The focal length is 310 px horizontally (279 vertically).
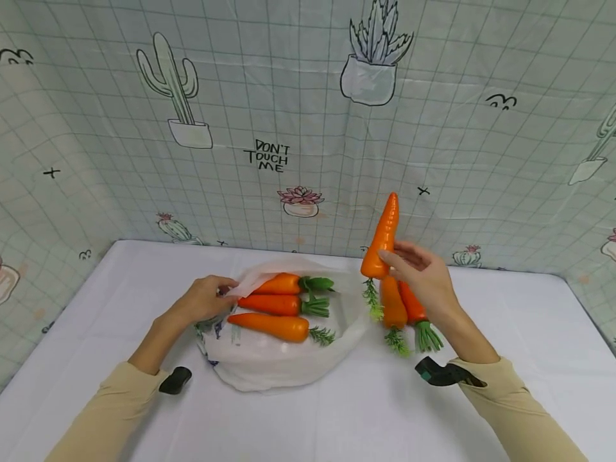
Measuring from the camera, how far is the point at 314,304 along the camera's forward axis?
56.1 centimetres

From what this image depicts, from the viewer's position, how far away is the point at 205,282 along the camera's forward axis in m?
0.510

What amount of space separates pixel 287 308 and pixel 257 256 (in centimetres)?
18.2

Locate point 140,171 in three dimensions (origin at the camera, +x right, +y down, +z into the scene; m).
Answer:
(-0.283, -0.111, 0.539)

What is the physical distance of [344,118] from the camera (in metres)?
0.438

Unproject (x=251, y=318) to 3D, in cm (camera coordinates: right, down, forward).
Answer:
(-9.9, 16.9, 54.9)

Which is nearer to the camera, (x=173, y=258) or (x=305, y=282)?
(x=305, y=282)

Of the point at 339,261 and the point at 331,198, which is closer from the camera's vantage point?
the point at 331,198

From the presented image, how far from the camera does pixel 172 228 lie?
2.157 ft

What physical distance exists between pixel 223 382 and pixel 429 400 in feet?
1.057

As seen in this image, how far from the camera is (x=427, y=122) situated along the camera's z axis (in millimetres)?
427

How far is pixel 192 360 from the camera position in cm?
51.1

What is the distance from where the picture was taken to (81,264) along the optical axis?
59.7cm

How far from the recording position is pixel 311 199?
0.561m

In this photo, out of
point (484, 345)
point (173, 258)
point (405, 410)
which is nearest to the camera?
point (484, 345)

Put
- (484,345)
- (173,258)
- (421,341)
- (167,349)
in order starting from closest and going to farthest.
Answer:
(484,345)
(167,349)
(421,341)
(173,258)

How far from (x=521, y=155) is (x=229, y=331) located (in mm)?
560

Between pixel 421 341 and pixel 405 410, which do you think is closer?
pixel 405 410

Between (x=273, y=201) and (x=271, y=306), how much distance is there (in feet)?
0.689

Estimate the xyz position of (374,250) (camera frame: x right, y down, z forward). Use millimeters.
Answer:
(99, 33, 461)

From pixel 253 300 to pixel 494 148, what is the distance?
477mm

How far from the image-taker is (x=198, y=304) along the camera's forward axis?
47.0 centimetres

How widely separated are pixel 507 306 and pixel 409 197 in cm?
34.5
